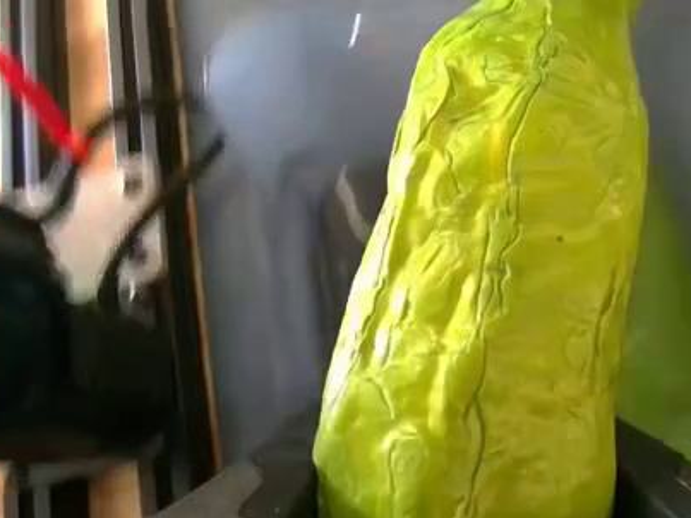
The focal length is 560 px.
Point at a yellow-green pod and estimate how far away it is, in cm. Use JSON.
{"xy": [463, 453], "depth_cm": 6.4}
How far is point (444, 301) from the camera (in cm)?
6.9
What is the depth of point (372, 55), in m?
0.237
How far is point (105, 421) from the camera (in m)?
0.179
